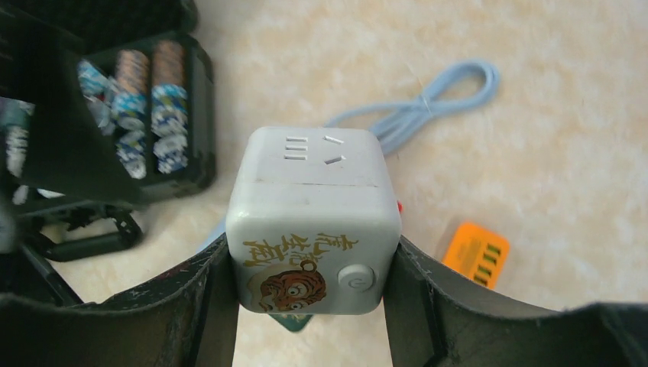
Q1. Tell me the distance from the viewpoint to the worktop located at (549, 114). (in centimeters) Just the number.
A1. 36.9

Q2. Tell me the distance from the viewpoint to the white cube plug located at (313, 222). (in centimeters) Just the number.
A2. 10.0

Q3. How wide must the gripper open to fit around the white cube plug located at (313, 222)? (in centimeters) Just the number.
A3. 5.4

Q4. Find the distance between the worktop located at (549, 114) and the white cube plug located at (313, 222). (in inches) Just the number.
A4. 15.1

